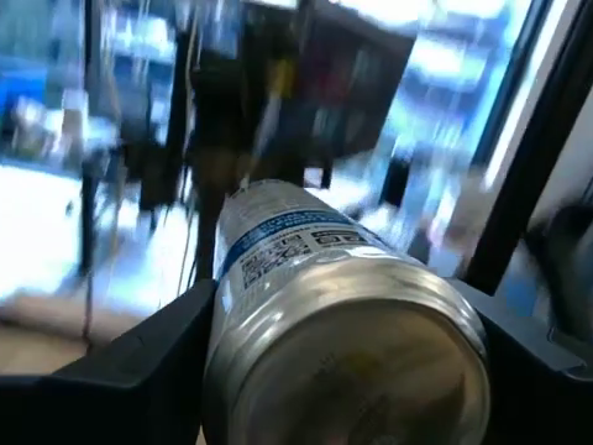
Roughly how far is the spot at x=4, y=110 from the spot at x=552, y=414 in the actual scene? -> 262.7 centimetres.
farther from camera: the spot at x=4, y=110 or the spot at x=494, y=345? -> The spot at x=4, y=110.
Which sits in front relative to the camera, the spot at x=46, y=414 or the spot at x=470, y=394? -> The spot at x=46, y=414.
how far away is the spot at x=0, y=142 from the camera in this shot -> 199.5 centimetres.
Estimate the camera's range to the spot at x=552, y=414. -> 6.1 centimetres.
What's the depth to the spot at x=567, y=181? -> 308.7 centimetres.
